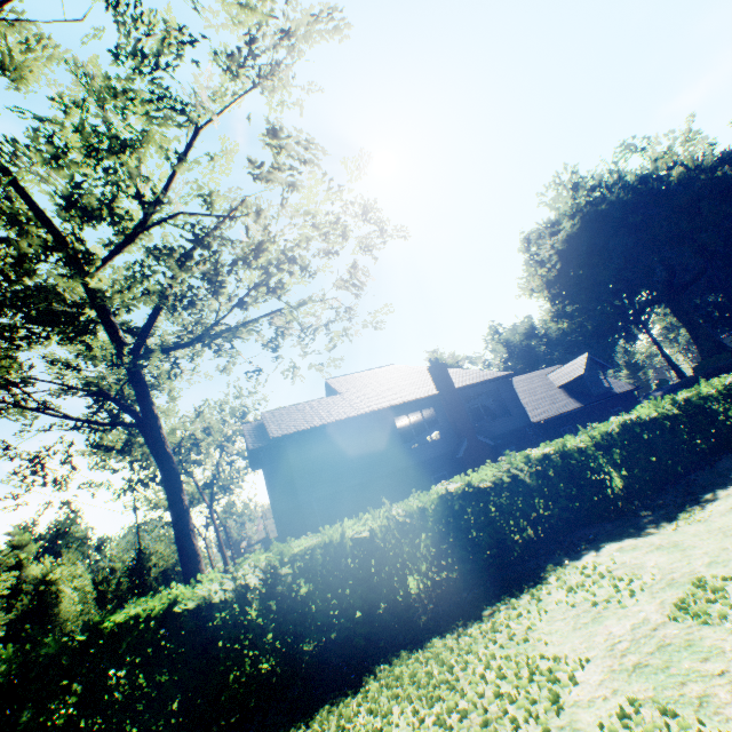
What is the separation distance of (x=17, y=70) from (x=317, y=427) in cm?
1571

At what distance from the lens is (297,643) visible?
7750 millimetres

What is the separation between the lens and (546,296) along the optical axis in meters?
55.9

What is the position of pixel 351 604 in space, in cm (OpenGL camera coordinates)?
(-32, -538, -825)

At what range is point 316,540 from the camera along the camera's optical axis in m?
8.34

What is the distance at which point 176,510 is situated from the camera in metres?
9.39

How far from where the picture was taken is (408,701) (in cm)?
511

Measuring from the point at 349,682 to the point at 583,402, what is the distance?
972 inches

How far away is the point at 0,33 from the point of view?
6.18m

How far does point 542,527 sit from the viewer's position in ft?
33.6

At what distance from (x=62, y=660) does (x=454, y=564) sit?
26.6 ft

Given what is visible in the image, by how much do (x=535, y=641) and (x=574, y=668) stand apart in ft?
3.50

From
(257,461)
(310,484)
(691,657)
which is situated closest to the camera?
(691,657)

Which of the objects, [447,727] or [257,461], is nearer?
[447,727]

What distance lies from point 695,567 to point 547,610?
2.41 m

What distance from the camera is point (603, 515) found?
10.6 m

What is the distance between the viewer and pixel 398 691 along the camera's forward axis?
5.50 metres

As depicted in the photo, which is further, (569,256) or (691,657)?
(569,256)

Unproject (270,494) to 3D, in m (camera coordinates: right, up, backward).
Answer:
(-5.37, -7.23, -20.58)

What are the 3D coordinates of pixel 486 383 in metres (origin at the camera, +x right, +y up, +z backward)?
(7.88, -1.16, -23.89)

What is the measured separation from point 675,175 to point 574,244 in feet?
35.9

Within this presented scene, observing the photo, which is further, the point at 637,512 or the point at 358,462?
the point at 358,462

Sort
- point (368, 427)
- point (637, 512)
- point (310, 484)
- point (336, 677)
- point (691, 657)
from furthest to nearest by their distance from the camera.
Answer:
point (368, 427), point (310, 484), point (637, 512), point (336, 677), point (691, 657)
